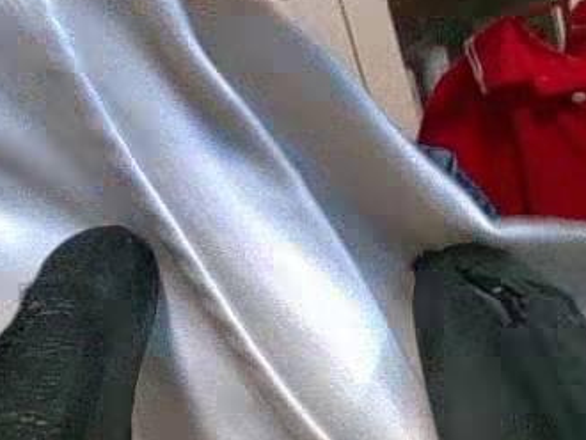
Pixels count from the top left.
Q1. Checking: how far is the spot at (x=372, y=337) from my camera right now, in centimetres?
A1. About 9.7 centimetres from the camera.

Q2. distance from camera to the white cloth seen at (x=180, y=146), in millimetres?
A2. Maybe 97 millimetres.

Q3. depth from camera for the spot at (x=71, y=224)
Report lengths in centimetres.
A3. Close to 10.6 centimetres.

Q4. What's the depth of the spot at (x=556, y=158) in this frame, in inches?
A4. Its depth is about 23.8 inches.

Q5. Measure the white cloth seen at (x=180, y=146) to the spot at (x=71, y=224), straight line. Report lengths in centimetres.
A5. The distance is about 2.3 centimetres.

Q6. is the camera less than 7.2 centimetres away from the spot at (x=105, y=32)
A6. no

